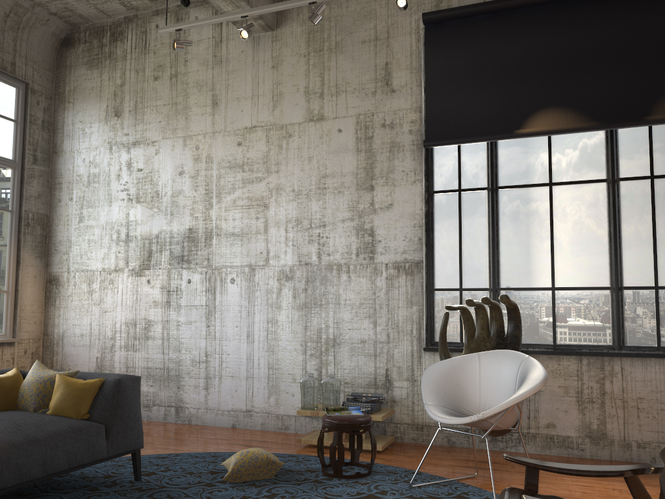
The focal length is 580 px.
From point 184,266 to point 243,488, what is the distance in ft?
11.2

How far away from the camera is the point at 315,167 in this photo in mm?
6519

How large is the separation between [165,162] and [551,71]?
4.59 metres

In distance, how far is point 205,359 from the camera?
683cm

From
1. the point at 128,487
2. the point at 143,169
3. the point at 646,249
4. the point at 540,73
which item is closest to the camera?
the point at 128,487

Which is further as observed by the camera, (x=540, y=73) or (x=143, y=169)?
(x=143, y=169)

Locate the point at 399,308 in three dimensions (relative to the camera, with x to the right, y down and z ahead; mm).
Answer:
(706, 422, 6046)

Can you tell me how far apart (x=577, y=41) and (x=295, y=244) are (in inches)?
139

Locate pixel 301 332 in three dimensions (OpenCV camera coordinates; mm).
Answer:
(-344, 716, 6416)

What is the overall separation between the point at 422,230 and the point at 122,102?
4409 millimetres

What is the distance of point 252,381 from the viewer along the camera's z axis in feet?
21.6

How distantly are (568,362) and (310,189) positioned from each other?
3.24 m

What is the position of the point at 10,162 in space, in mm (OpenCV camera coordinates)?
(-4135, -1358, 7382)

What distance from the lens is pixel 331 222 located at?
639 cm

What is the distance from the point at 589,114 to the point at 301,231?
3.17 meters

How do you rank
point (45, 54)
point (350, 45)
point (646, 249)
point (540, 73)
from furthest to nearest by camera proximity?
point (45, 54) → point (350, 45) → point (540, 73) → point (646, 249)

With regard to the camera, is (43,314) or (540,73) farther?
(43,314)

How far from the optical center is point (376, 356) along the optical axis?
609 centimetres

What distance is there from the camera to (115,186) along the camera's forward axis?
751 centimetres

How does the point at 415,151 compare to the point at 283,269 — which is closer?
the point at 415,151

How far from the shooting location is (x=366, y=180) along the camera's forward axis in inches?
248

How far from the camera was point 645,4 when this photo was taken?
212 inches

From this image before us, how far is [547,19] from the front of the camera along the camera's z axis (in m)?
5.71
